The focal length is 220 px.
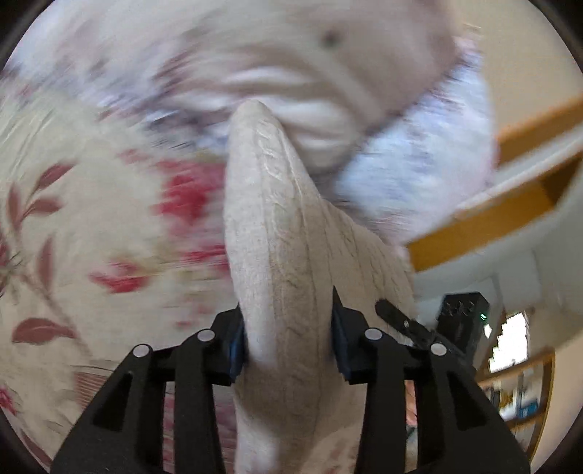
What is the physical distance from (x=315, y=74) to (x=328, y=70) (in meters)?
0.01

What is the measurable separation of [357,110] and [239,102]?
0.410ft

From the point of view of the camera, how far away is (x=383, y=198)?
365 millimetres

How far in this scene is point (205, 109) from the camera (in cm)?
14.9

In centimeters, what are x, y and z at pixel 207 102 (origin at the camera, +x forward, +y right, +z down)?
(14.1, -6.4, -10.6)

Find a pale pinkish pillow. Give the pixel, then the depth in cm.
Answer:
(320, 84), 15.4 cm

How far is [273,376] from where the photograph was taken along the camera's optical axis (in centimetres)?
8.1

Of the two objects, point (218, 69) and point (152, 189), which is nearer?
point (218, 69)

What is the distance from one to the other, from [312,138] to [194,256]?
0.15 metres

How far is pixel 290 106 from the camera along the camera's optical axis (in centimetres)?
16.7

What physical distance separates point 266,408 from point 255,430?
18 millimetres

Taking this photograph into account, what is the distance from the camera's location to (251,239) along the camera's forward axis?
9.9cm

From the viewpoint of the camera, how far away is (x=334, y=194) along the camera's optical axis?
344 millimetres

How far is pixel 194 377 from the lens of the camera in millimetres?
55

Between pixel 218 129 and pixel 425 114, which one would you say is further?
pixel 425 114

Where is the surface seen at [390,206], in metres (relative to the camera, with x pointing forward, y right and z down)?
(0.385, 0.187, -0.062)

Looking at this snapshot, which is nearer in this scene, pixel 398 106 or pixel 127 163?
pixel 127 163

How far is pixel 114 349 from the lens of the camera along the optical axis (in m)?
0.09

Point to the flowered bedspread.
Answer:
(73, 218)

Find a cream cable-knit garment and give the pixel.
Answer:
(277, 233)

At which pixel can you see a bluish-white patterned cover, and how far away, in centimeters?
(419, 145), 28.5 centimeters
